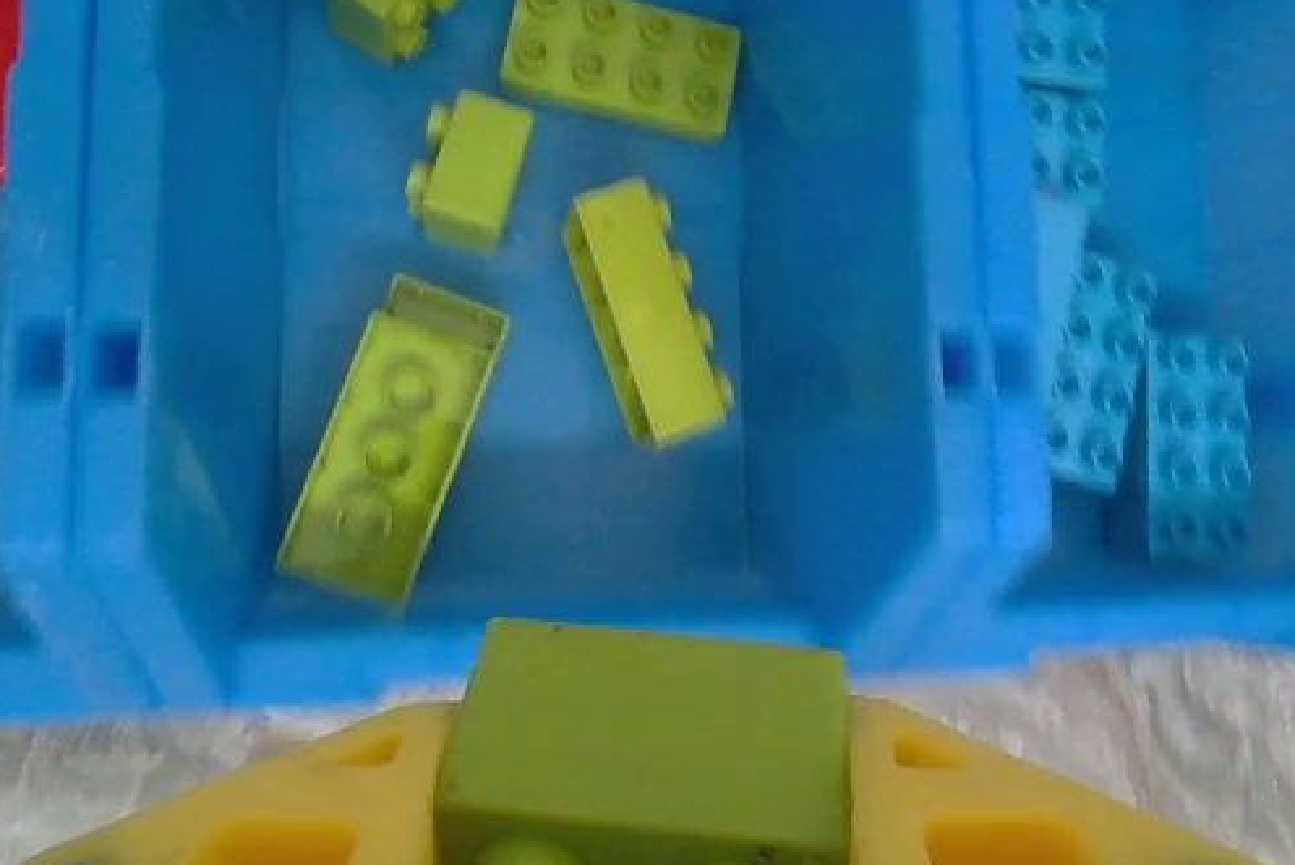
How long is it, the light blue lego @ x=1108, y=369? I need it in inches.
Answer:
It's 2.6 in long.
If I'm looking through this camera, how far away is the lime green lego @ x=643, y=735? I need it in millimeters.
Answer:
Roughly 78 mm.
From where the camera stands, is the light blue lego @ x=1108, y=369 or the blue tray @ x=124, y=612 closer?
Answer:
Should be the blue tray.
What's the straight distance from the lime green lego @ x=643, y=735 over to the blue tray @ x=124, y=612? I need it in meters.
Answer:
About 0.124 m apart.
